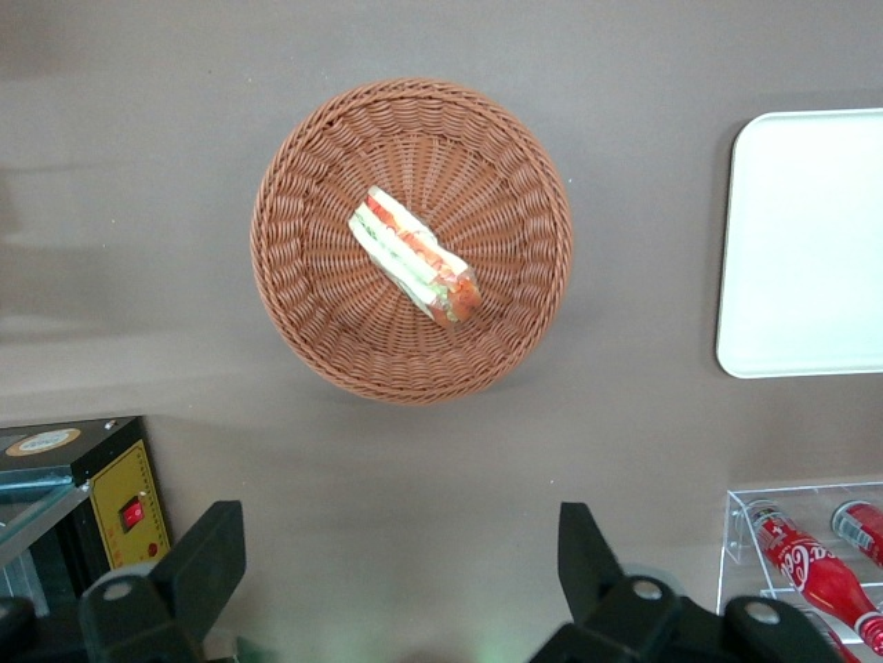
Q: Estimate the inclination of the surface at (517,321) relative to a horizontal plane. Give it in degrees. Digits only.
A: 59
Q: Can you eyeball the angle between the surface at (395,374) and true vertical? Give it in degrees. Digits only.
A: 29
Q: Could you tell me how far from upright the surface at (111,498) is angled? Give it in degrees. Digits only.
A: 0
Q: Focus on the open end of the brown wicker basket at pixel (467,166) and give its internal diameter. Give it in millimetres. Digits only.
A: 273
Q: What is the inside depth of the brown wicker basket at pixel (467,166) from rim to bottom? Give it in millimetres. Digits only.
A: 48
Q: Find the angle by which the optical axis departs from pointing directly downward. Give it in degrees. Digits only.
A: 13
